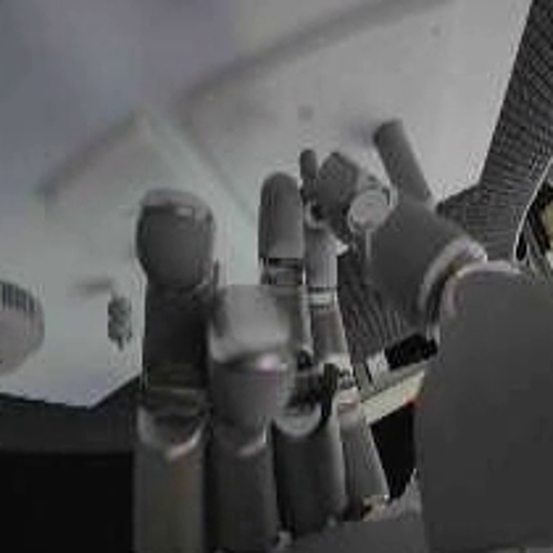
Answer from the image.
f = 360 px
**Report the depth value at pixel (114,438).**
The distance between the lens and pixel (114,438) is 0.426 meters.

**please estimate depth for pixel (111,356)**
In camera coordinates, pixel (111,356) has a depth of 0.262 meters.

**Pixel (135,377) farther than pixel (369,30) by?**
How much farther pixel (135,377) is than pixel (369,30) from the camera: 0.195 meters.

